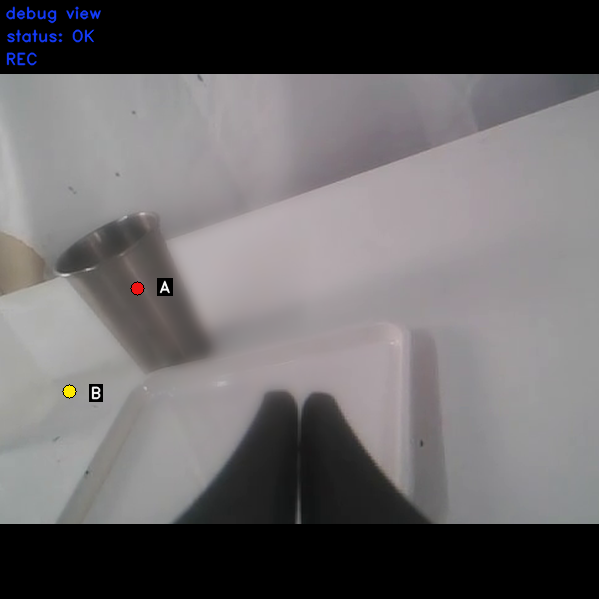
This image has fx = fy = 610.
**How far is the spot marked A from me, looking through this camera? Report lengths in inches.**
18.1 in.

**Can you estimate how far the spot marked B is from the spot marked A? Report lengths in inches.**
6.7 in.

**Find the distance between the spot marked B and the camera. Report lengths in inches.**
22.3 in.

